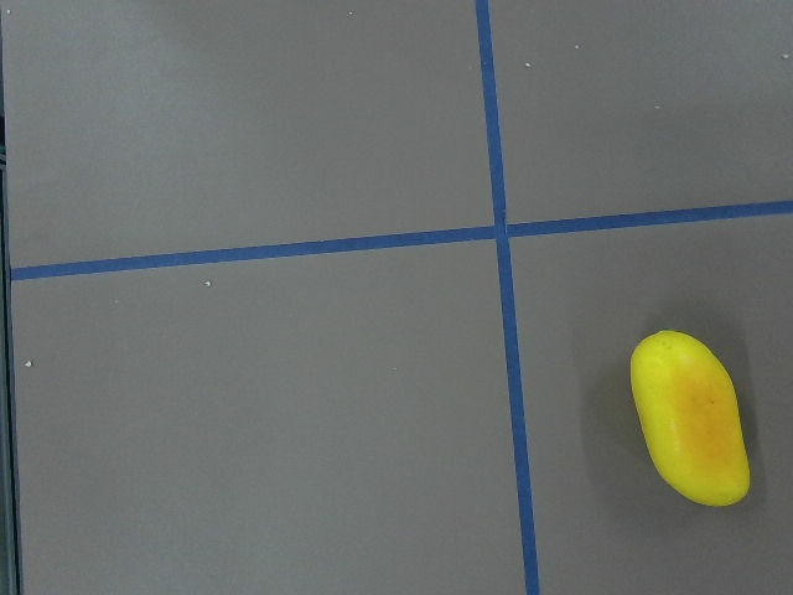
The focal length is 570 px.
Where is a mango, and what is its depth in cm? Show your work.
Location: (689, 418)
Endpoints: (671, 329), (706, 505)
Apparent size = sqrt((706 - 671)**2 + (505 - 329)**2) = 179 px
True size ~ 11.5 cm
Depth = focal length * true size / apparent size = 570 * 11.5 / 179 = 36.6 cm
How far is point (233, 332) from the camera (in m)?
0.444
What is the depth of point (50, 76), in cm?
46.6
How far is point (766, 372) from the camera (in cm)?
41.5
